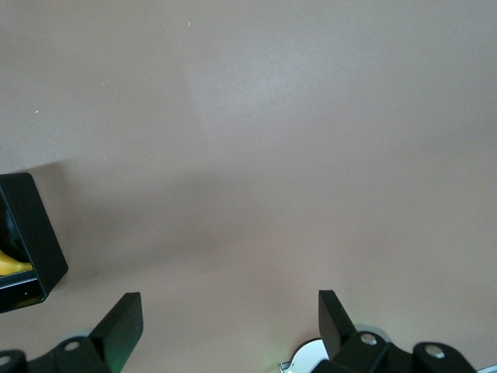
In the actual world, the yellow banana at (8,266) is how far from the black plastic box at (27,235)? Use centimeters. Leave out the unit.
11.3

